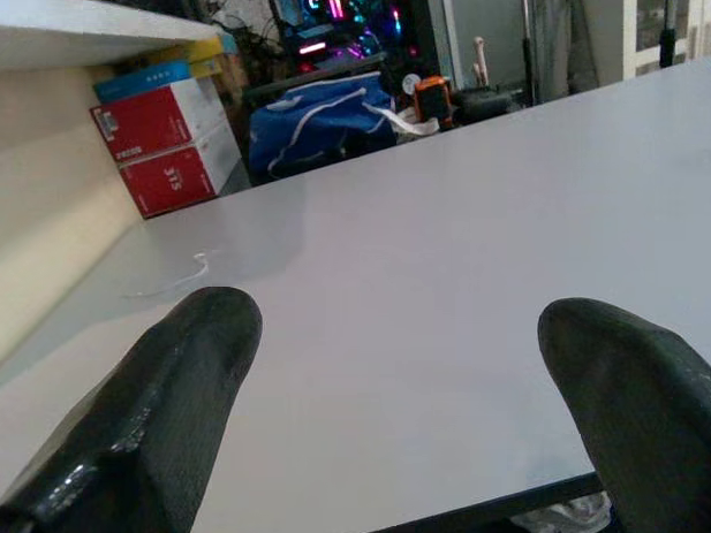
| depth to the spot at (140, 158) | 850 millimeters |
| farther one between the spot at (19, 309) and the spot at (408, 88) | the spot at (408, 88) |
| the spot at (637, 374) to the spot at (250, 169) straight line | 961 millimeters |
